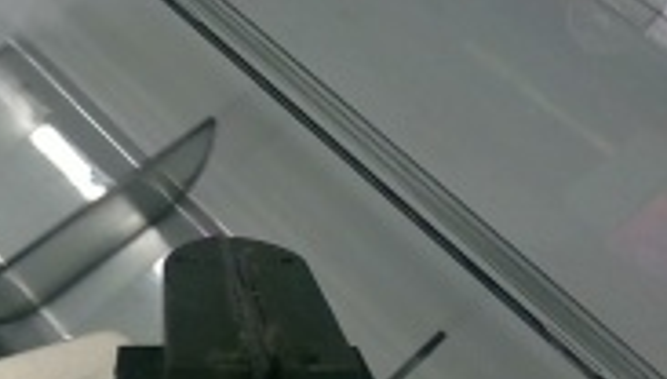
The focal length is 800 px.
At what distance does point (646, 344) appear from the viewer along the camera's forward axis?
183 millimetres

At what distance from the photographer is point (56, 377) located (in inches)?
3.90

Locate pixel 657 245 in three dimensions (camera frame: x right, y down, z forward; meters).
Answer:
(0.071, 0.013, 0.196)

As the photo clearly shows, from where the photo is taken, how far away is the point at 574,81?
21.8cm

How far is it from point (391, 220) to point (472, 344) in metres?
0.032

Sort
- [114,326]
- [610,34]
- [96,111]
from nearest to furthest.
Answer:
[114,326] → [96,111] → [610,34]

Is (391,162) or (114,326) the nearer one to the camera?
(114,326)

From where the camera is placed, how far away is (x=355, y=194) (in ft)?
0.607

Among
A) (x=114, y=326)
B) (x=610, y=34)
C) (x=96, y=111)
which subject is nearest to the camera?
(x=114, y=326)

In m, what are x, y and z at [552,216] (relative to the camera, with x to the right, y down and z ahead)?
(0.048, 0.007, 0.194)

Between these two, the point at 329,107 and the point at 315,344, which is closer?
the point at 315,344

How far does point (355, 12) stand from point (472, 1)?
0.106ft

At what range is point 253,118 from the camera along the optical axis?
0.190 m

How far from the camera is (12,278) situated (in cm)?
13.3

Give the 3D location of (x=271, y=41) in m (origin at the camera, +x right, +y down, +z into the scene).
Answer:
(-0.016, -0.037, 0.202)

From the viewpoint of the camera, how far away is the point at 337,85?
200mm

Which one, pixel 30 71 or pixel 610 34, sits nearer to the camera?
pixel 30 71

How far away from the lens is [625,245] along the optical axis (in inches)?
7.66

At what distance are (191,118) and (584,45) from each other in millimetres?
105

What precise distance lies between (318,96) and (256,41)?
2.2 cm

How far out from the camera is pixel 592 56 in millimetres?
224

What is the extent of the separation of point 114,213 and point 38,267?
1.9 cm

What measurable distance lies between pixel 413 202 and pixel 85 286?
0.249 feet
